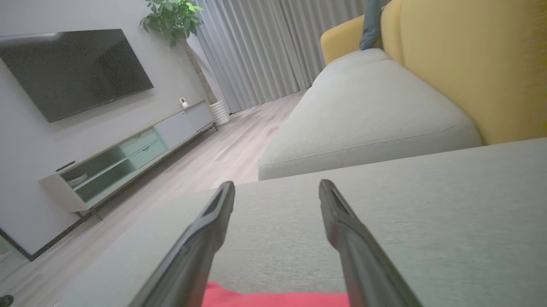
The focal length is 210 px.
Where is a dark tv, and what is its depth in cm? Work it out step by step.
Position in the image: (73, 68)
Edges: (62, 32), (89, 109)
Size in the image = √((89 - 62)² + (109 - 32)²) = 82 px
Real size ≈ 77.6 cm
Depth = focal length × real size / size in the image = 210 × 77.6 / 82 = 198.7 cm
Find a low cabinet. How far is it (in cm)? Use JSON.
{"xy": [127, 158], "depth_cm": 204.5}
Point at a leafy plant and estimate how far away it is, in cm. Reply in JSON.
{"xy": [170, 17], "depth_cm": 278.0}
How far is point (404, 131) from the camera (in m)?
0.475
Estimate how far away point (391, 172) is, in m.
0.311
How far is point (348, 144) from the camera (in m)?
0.524
